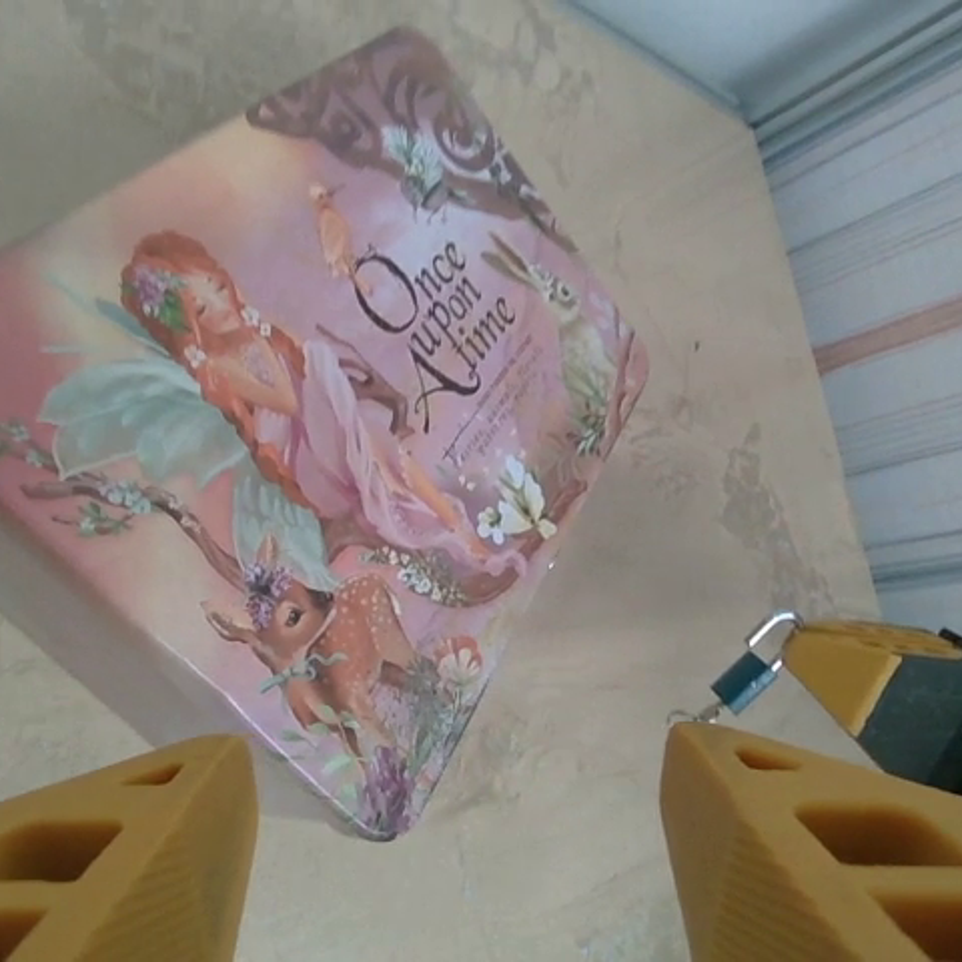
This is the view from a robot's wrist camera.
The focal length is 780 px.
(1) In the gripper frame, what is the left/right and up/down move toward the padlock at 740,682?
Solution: Move 122mm right and 150mm down.
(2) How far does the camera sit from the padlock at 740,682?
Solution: Close to 328mm.
